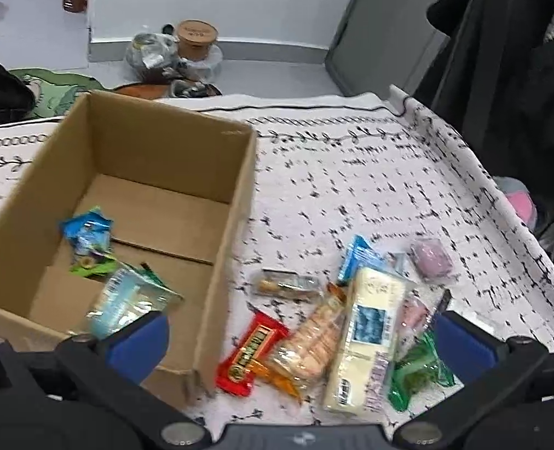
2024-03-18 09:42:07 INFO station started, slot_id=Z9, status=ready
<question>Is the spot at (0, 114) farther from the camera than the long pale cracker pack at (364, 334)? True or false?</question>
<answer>True.</answer>
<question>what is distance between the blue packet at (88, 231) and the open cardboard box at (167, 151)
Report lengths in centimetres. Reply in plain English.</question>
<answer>About 9.7 cm apart.</answer>
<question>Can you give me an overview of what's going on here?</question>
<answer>An open cardboard box with a few packets inside sits on a white cloth with dark markings. Next to it lies a group of wrapped snacks in various colours, and the gripper's two blue-padded fingers reach in from the bottom. Behind them are a jar-like item with a brown lid, some plastic wrapping and dark fabric.</answer>
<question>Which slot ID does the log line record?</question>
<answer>Z9</answer>
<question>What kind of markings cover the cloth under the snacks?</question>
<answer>Small dark marks in rows on white</answer>
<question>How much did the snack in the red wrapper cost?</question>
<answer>I can't tell its price from the photo.</answer>
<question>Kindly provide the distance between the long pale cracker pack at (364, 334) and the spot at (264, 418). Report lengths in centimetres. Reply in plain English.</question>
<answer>Roughly 9.8 cm in a straight line.</answer>
